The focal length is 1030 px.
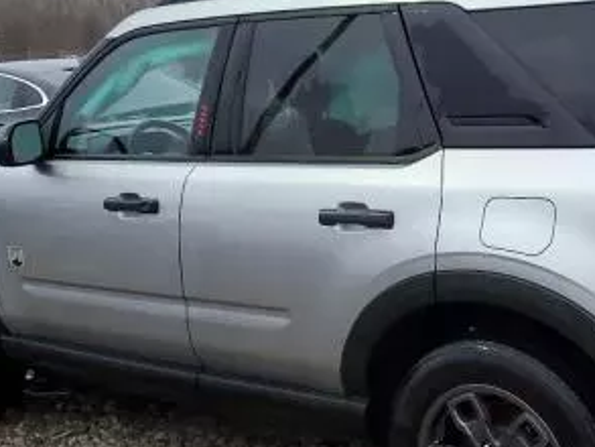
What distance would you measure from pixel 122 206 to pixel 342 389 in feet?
3.71

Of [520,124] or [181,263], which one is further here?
[181,263]

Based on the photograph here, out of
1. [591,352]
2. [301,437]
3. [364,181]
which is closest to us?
[591,352]

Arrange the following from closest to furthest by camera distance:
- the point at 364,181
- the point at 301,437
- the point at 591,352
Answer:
the point at 591,352
the point at 364,181
the point at 301,437

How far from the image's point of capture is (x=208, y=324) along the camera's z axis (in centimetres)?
375

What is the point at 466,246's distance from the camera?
295 cm

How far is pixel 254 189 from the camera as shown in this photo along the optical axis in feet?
11.6

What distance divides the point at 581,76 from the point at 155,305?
185cm

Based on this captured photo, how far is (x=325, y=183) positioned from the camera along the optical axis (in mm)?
3331

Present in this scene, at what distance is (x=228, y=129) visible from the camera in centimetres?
373

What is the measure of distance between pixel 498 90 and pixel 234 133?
42.1 inches

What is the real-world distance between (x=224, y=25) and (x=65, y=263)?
1.17 m

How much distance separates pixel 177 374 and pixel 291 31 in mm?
1346

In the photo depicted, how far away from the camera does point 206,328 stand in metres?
3.76

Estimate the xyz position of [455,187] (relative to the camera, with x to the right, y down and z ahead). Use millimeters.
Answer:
(463, -105, 3003)

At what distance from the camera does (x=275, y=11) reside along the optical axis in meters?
3.66

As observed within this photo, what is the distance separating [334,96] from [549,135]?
83cm

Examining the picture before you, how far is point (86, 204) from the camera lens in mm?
4143

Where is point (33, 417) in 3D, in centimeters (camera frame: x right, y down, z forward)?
(-124, 92, 504)

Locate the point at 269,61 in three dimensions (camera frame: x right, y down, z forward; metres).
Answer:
(-0.09, -0.56, 3.65)

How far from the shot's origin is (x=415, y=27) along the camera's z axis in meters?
3.21

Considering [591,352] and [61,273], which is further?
[61,273]

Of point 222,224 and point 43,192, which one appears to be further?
point 43,192
